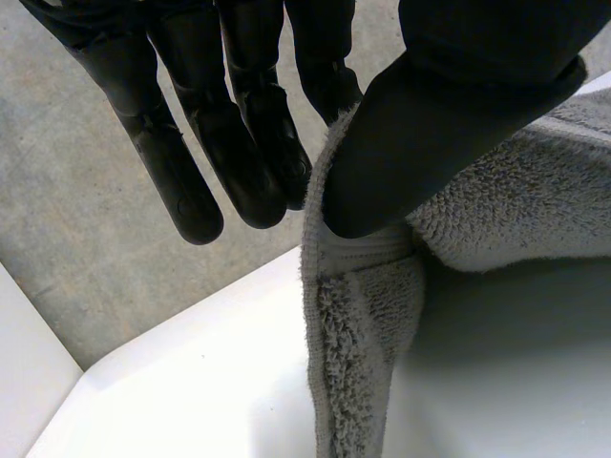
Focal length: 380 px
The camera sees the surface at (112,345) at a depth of 22.2 inches.
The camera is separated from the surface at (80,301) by 21.6 inches.
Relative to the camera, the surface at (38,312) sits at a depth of 20.7 inches.
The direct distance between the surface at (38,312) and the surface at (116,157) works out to 9.8 inches.
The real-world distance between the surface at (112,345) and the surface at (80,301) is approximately 3.2 inches.
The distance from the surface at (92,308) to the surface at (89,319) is 0.6 inches.
